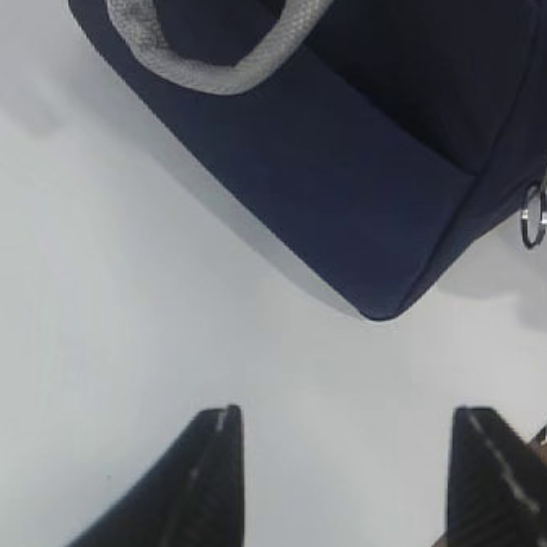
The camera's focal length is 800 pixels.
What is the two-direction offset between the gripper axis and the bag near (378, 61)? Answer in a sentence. You'd move 1.0 cm to the right and 4.2 cm up.
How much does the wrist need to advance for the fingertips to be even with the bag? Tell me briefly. About 16.0 cm, forward only.
